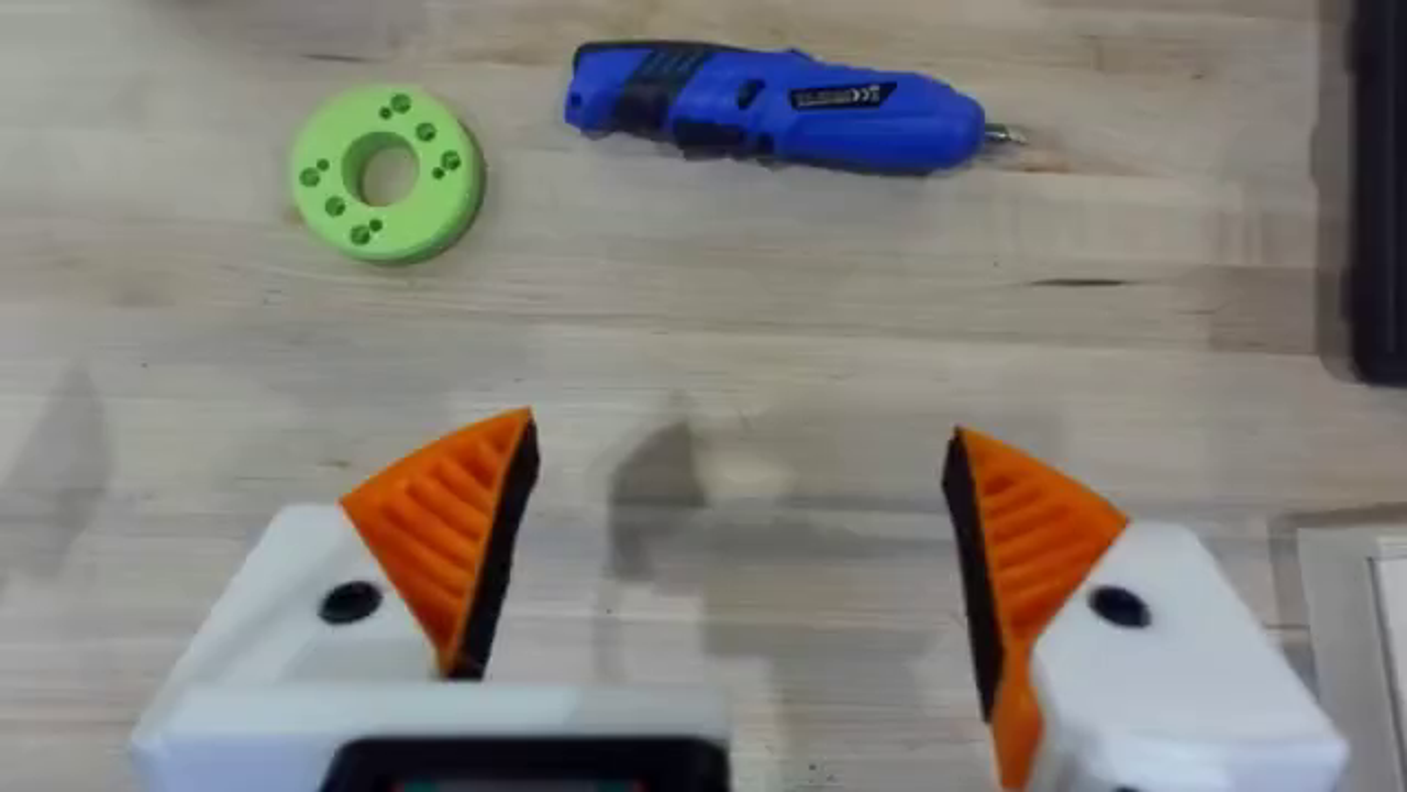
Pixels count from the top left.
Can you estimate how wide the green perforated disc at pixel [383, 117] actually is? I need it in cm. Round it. 9 cm
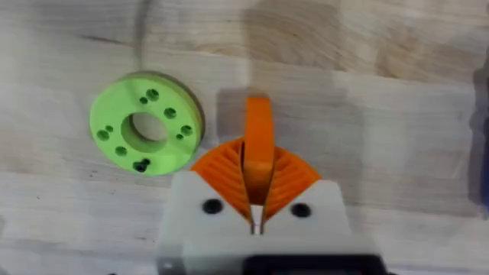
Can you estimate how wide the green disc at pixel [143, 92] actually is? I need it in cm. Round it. 8 cm
